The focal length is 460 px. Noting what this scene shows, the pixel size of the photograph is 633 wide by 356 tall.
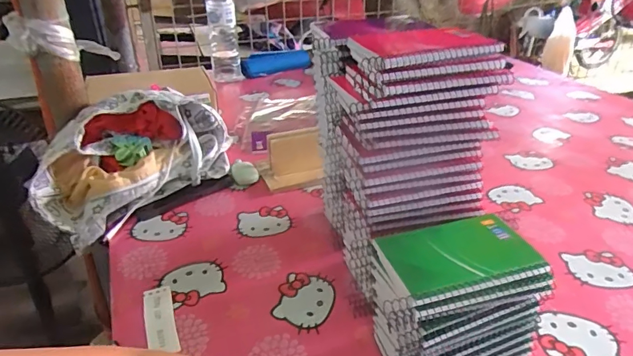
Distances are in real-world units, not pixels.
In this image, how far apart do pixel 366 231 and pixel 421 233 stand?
0.248ft

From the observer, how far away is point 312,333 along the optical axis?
1.651ft

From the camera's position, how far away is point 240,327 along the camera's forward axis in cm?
51.1

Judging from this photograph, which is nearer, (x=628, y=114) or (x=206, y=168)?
(x=206, y=168)

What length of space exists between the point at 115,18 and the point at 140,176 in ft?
2.376

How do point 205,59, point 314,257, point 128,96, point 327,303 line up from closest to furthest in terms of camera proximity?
point 327,303 < point 314,257 < point 128,96 < point 205,59

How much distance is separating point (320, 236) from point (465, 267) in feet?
0.932

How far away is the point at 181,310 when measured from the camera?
533mm

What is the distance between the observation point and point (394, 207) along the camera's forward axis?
47.4cm

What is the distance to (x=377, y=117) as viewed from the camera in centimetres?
43.5

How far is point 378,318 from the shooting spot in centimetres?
47.2

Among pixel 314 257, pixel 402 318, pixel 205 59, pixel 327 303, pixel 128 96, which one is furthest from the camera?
pixel 205 59

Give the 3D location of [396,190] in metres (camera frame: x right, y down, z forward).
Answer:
(0.082, 0.013, 0.470)

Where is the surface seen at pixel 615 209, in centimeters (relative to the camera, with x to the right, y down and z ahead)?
(46.4, 4.8, 70.9)

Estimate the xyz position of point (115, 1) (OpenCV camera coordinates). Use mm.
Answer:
(-509, -445, 1157)

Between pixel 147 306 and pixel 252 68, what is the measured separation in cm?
88.4

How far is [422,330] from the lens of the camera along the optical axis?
0.379 meters

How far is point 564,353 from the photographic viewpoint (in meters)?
0.479

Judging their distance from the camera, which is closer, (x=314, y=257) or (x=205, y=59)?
(x=314, y=257)

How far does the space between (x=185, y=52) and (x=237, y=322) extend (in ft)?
3.680

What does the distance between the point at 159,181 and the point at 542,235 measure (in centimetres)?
56.8

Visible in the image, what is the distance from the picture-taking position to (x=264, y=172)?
2.602 feet

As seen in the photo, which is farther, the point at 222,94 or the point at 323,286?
the point at 222,94
